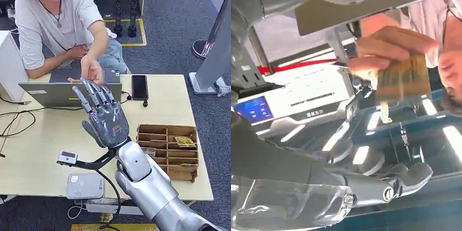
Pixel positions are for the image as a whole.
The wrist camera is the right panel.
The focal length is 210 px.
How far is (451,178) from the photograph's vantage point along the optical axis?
2.245 metres

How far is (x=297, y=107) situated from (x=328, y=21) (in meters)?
7.867

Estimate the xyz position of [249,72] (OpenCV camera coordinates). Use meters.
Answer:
(-0.583, -0.261, 1.374)

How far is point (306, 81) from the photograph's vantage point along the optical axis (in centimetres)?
759.1

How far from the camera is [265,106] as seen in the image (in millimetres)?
8162

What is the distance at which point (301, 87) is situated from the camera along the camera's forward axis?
7.698 m

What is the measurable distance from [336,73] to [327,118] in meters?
1.645

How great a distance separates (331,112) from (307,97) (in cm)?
100.7

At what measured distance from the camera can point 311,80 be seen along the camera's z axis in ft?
24.780

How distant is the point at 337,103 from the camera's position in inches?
299.63

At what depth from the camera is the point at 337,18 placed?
0.884 ft

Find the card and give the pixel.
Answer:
(403,77)

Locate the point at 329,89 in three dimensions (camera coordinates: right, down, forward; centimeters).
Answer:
(-57.4, -92.7, 755.0)

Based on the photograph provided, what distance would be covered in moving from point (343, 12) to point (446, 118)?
4.509 metres

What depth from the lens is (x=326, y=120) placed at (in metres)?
7.721
